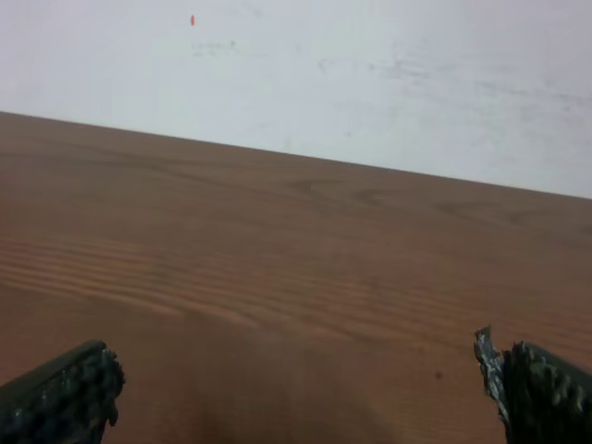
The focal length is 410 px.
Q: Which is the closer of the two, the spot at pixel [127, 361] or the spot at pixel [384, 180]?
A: spot at pixel [127, 361]
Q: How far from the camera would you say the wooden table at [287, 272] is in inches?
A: 14.7
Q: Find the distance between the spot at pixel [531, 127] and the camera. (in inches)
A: 21.9
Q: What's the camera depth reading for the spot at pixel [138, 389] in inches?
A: 10.2
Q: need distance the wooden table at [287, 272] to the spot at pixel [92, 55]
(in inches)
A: 16.9
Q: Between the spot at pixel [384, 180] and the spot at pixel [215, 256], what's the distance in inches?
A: 11.3
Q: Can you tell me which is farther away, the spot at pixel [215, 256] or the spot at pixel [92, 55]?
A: spot at pixel [92, 55]
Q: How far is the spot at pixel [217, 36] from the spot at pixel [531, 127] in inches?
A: 17.8
